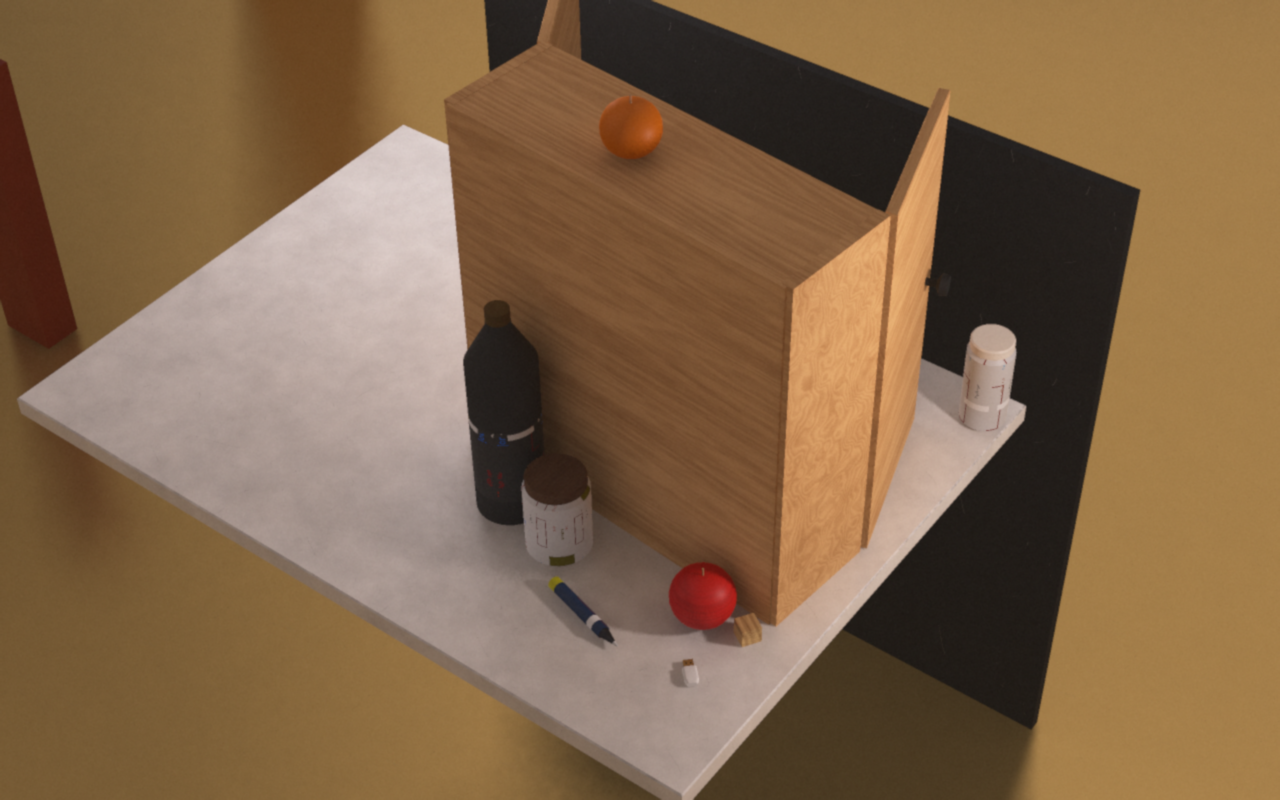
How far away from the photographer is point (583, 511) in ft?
7.817

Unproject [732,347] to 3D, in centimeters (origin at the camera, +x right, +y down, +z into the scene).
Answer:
(9.7, -5.5, 212.6)

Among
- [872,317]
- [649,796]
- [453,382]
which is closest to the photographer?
[872,317]

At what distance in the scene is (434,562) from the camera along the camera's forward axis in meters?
2.439

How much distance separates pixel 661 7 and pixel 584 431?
0.819 meters

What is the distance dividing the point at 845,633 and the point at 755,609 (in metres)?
1.187

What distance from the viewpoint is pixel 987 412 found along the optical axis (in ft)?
8.413

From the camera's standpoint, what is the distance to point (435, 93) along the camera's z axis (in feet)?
15.560

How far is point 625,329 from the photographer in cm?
224.6

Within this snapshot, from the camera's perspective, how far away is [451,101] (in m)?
2.258

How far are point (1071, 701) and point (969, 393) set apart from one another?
1.036 meters

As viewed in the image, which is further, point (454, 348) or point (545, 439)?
point (454, 348)

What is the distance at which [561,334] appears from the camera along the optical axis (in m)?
2.341

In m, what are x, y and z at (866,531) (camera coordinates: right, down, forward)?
(0.271, 0.157, 2.424)

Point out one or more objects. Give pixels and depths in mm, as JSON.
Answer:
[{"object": "bottle", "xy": [502, 413], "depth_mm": 2355}, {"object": "cube", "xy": [747, 630], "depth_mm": 2322}]

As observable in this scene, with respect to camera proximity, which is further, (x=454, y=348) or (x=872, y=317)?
(x=454, y=348)

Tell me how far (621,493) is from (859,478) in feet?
0.956

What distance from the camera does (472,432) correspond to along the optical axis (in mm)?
2406
